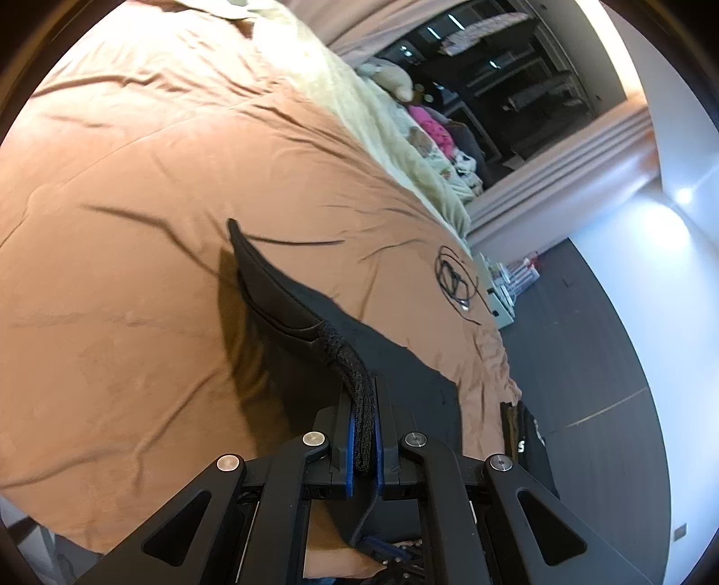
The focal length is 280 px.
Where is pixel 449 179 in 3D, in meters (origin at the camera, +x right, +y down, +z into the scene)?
(0.538, -0.773, 1.458)

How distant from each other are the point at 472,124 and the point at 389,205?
1911 millimetres

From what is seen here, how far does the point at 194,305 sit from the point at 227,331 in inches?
1.67

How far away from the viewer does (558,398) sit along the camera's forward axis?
4.043ft

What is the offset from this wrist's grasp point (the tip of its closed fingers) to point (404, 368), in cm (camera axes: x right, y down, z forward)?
(7.0, 5.8, 29.0)

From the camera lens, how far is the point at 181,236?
248 millimetres

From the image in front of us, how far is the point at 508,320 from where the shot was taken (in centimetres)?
163.9

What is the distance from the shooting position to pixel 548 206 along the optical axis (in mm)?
1367

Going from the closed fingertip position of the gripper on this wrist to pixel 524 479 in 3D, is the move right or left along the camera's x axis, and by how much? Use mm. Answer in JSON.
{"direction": "right", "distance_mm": 42}

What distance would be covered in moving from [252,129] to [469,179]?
59.25 inches

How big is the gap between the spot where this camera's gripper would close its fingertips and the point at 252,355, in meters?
0.159

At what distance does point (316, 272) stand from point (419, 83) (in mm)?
1879

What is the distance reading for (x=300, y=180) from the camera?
0.478 metres

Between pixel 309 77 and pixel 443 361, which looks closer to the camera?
pixel 443 361

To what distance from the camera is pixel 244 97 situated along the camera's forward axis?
46.4 cm

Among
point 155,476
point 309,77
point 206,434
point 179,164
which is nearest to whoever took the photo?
point 155,476

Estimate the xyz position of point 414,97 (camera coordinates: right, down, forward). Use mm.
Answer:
(356, -1363, 1377)

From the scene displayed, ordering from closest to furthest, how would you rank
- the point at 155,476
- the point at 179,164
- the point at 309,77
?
the point at 155,476, the point at 179,164, the point at 309,77

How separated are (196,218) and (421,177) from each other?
99.7cm

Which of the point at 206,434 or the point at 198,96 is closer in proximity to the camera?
the point at 206,434

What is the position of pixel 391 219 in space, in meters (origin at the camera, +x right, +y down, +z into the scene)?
(0.081, -0.229, 0.679)

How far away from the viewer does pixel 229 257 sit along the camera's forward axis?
0.287 metres

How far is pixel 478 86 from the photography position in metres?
1.553

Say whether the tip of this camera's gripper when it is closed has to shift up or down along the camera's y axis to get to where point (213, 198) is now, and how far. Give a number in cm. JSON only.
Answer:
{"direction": "up", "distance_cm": 18.0}

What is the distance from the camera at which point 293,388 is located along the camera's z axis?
0.249 metres

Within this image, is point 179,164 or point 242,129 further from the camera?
point 242,129

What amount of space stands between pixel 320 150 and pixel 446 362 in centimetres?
56.7
